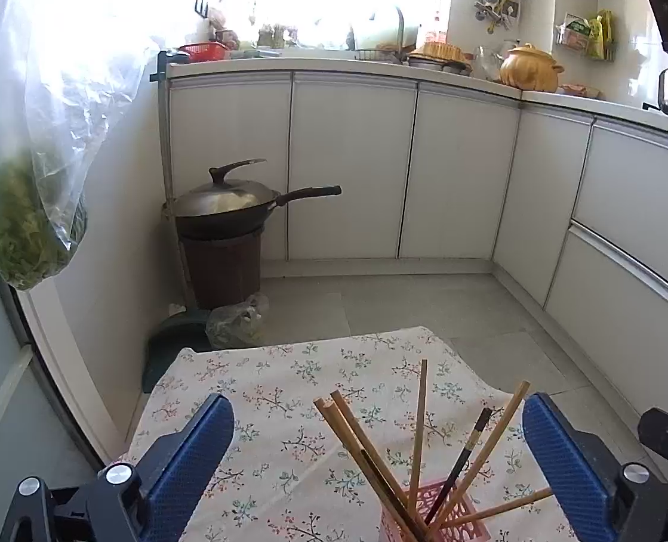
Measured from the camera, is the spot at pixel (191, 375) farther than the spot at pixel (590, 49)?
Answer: No.
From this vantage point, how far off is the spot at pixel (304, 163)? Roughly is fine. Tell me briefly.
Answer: Somewhere near 45 inches.
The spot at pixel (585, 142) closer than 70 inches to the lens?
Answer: Yes.
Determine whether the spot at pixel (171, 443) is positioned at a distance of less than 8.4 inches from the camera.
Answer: Yes.
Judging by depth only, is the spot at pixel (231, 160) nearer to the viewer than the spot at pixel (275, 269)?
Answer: Yes.
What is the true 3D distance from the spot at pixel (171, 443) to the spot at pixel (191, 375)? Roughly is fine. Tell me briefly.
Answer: I'd say 19 inches.
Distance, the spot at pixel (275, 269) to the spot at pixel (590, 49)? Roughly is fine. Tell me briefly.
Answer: 65 inches
